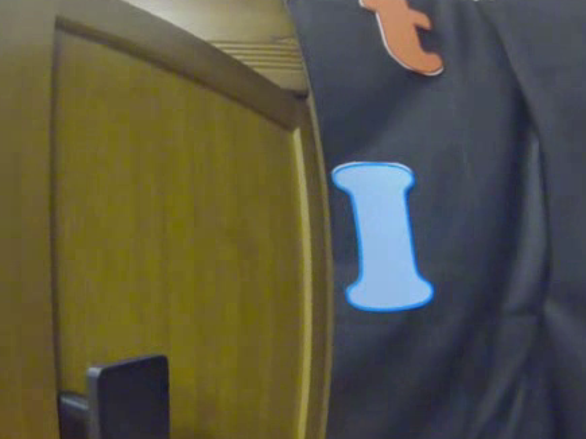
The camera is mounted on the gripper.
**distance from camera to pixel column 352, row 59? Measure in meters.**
0.894

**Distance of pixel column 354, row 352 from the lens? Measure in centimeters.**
75.8

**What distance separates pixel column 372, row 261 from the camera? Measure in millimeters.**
798

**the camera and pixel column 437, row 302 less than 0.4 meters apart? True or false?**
false

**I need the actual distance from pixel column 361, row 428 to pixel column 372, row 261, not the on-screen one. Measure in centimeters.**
35.6

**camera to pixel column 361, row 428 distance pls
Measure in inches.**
29.3

